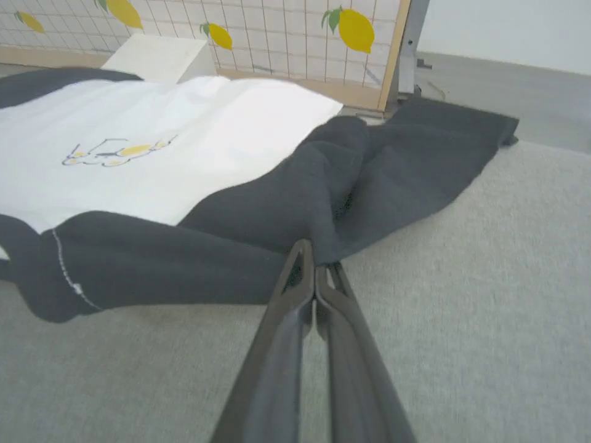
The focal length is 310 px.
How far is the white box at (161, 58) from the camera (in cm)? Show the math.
True size ≈ 25.3 cm
Edges: (114, 53), (214, 64)
Size in the image = sqrt((214 - 114)^2 + (64 - 53)^2) = 101 px
Distance = focal length * true size / size in the image = 310 * 25.3 / 101 = 77.7 cm
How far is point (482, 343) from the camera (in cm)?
18.3
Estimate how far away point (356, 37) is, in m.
0.68
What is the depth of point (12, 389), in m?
0.17
